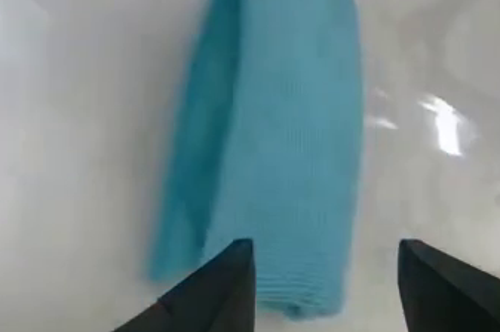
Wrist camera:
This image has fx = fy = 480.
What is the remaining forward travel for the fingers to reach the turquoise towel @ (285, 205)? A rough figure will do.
6 cm.

